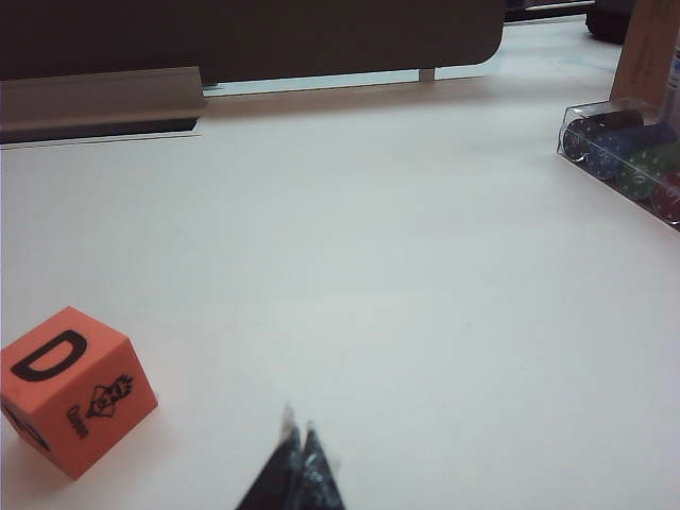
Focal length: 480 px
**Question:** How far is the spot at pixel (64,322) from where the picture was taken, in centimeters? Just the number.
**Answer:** 24.8

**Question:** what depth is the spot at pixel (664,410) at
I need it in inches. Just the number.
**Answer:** 9.6

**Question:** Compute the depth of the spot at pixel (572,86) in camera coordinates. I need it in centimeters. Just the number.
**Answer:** 66.8

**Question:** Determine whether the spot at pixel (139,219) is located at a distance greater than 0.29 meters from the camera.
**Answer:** yes

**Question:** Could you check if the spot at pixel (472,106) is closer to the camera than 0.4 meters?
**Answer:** no

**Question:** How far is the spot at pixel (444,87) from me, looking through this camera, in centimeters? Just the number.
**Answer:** 70.1

